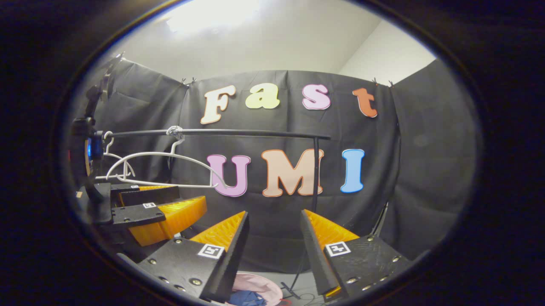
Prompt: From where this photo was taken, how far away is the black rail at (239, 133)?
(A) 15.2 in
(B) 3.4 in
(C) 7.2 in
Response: (A) 15.2 in

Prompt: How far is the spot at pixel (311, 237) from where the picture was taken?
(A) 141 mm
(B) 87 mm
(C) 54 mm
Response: (B) 87 mm

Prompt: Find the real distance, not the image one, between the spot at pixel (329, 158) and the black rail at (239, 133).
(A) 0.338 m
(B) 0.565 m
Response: (B) 0.565 m

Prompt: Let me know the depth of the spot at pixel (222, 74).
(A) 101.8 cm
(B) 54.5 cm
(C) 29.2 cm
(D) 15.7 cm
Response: (A) 101.8 cm

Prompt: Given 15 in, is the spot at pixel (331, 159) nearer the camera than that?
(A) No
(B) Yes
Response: (A) No

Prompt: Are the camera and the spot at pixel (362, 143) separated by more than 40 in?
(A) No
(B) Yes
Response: (A) No

